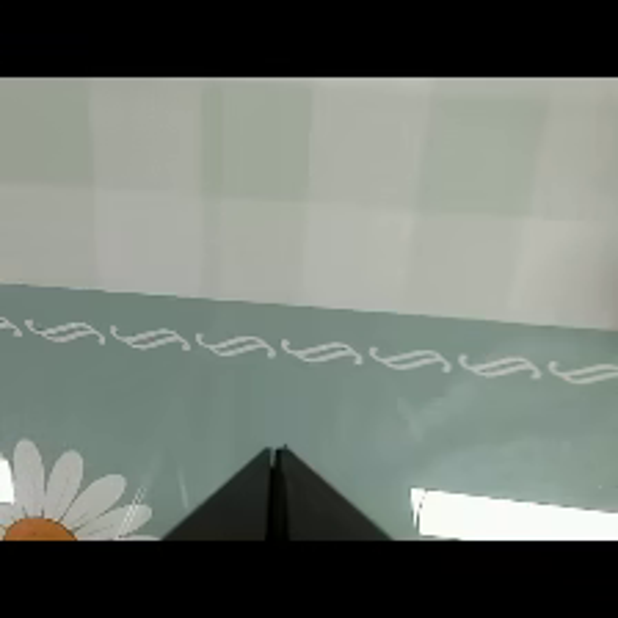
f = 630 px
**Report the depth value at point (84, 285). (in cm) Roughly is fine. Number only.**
28

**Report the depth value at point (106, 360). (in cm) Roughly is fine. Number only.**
29

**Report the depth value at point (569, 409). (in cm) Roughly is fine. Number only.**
28

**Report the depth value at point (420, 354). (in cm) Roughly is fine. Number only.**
27

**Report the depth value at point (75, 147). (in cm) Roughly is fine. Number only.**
25

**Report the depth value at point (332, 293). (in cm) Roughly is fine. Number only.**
27

